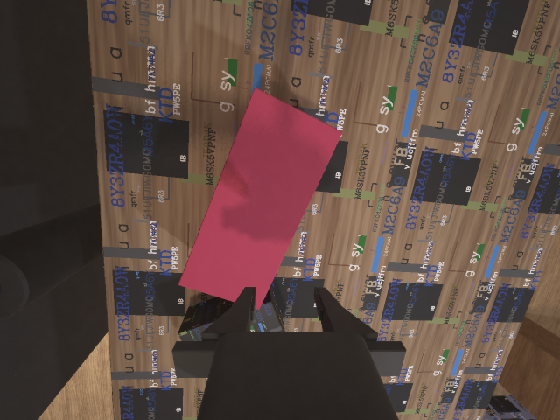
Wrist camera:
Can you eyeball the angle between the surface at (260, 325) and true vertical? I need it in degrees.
90

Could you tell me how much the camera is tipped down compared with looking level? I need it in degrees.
75

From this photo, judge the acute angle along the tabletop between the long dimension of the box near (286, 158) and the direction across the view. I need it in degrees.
66

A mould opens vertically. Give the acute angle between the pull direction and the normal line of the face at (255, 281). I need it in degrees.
0

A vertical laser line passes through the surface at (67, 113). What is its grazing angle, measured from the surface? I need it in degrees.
0

